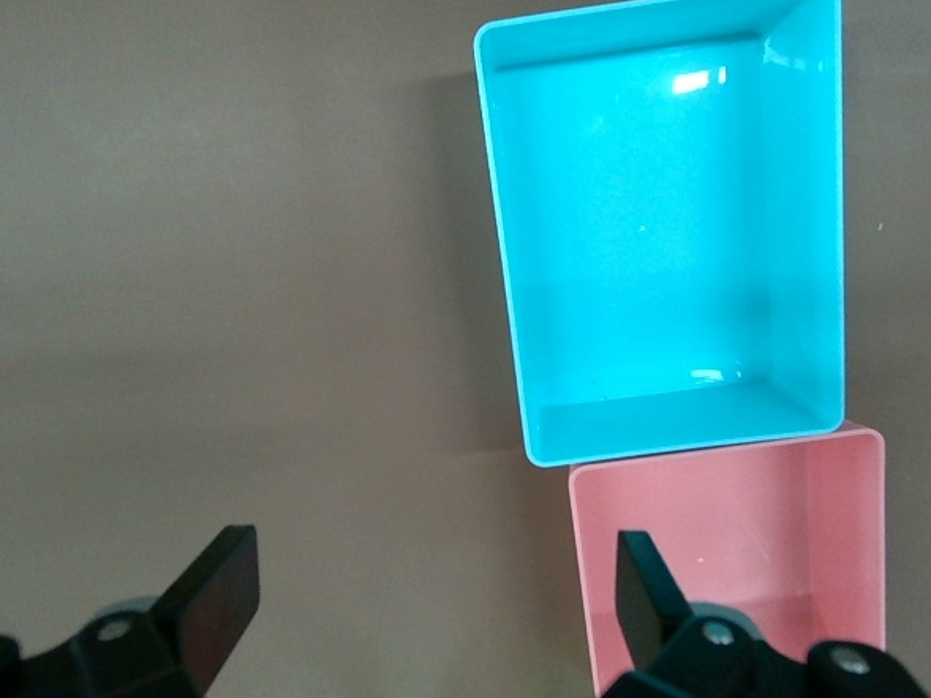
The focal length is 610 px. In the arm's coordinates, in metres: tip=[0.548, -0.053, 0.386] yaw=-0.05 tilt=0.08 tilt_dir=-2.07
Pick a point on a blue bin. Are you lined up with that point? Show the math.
Blue bin: at (669, 209)
Going straight down, the gripper lands at: (481, 306)
Error right in the picture ≈ 0.162 m
Error up in the picture ≈ 0.084 m
Picture right, in the arm's axes = (cos(yaw), sin(yaw)) = (cos(-0.05), sin(-0.05)) = (0.999, -0.050)
Picture up, in the arm's axes = (-sin(yaw), cos(yaw)) = (0.050, 0.999)
Move = error right × picture right + error up × picture up = 0.162 × (0.999, -0.050) + 0.084 × (0.050, 0.999) = (0.166, 0.076) m
Goal = tip + move = (0.548, -0.053) + (0.166, 0.076) = (0.714, 0.023) m
Distance to move = √(0.166² + 0.076²) = 0.183 m
Lined up (within 0.02 m)? 0.183 ≥ 0.02, so no
